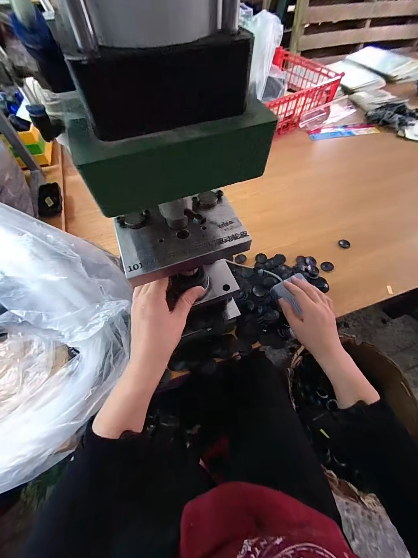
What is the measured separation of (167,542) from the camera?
0.463 metres

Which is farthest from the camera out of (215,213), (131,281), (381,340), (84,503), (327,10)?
(327,10)

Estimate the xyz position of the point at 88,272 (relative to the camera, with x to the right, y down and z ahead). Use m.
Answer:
(-0.192, -0.010, 0.352)

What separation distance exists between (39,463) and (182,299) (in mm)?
337

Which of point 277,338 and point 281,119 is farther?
point 281,119

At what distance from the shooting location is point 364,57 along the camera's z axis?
1.105m

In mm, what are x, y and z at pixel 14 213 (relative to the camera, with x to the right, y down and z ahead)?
(-293, -98, 333)

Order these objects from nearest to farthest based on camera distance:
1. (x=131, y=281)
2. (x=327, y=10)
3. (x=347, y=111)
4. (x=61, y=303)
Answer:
(x=131, y=281) → (x=61, y=303) → (x=347, y=111) → (x=327, y=10)

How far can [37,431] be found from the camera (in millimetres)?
340

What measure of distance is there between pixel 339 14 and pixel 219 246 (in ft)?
8.399

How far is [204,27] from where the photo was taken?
4.16 inches

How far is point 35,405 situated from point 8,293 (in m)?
0.200

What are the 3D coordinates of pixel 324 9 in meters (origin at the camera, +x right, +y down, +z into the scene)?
(0.844, -1.965, 1.612)

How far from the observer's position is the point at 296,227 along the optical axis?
0.617 m

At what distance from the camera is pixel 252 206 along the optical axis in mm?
634

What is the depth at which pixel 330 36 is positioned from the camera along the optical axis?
1.551m

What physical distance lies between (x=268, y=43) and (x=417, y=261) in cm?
83.0

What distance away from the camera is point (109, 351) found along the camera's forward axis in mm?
365

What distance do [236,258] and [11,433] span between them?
52.6cm

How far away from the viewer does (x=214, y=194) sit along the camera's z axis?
0.271m

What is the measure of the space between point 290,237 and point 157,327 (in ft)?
1.571

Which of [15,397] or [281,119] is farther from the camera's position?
[281,119]

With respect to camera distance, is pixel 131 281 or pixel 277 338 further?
pixel 277 338
